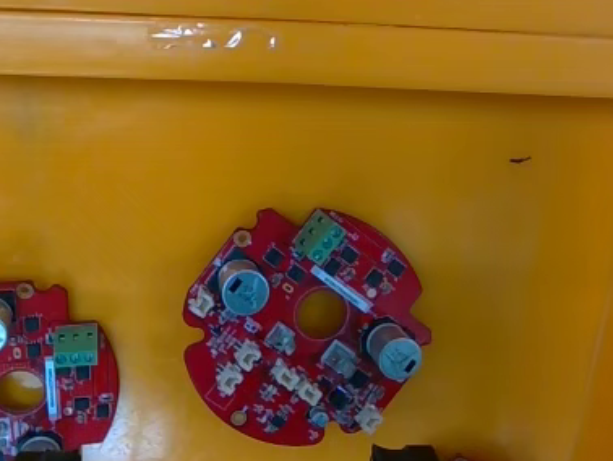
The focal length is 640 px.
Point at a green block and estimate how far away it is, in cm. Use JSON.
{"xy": [72, 343], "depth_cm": 23.3}
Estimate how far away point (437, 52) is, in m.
0.156
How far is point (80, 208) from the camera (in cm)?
23.1
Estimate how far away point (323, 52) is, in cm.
15.5
